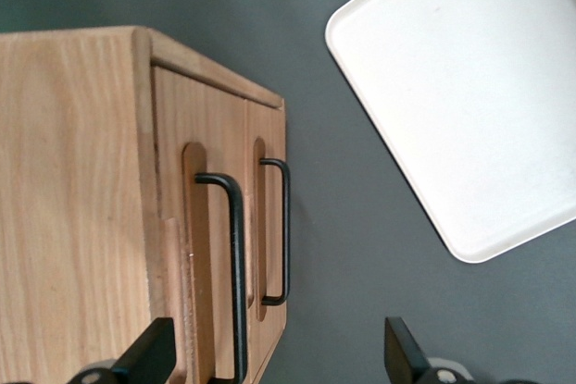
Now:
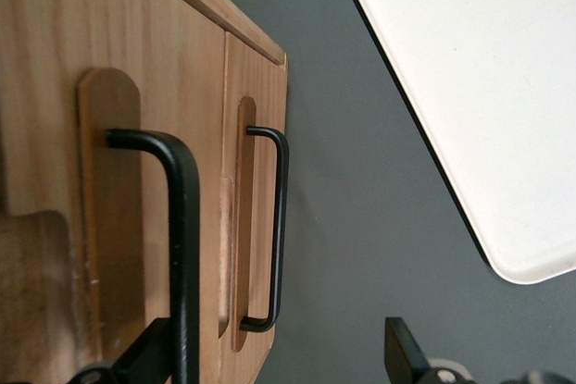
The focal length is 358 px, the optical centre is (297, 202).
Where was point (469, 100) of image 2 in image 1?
[422, 126]
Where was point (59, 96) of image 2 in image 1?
[176, 160]
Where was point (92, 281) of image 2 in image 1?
[190, 255]
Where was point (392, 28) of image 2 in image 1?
[361, 76]
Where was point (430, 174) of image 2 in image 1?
[398, 183]
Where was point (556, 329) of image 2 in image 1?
[504, 297]
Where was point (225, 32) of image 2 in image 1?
[244, 100]
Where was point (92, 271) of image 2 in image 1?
[190, 250]
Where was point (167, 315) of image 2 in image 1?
[221, 281]
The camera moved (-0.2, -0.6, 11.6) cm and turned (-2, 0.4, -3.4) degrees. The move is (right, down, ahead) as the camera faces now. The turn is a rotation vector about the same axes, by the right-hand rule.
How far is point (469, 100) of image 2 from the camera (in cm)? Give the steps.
Same point in image 1: (422, 126)
Lens distortion: small
Without the rotation = (422, 126) rotated by (2, -0.4, 3.4) degrees = (425, 121)
Parallax in x = 425 − 469 = -44 px
Pixels from centre = 425 − 297 = 128 px
Depth = (focal length × move right − pixels from centre × move ahead) ÷ parallax = (358 × (-0.2) − 128 × 11.6) ÷ (-44) = (-71.6 − 1484.8) ÷ (-44) = -1556.4 ÷ (-44) = 35.4 cm
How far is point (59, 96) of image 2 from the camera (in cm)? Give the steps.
Same point in image 1: (176, 160)
Lens distortion: small
Without the rotation = (176, 160) rotated by (2, -0.4, 3.4) degrees = (176, 140)
Parallax in x = 176 − 59 = 117 px
Pixels from centre = 176 − 297 = -121 px
Depth = (focal length × move right − pixels from centre × move ahead) ÷ parallax = (358 × (-0.2) − (-121) × 11.6) ÷ 117 = (-71.6 − (-1403.6)) ÷ 117 = 1332 ÷ 117 = 11.4 cm
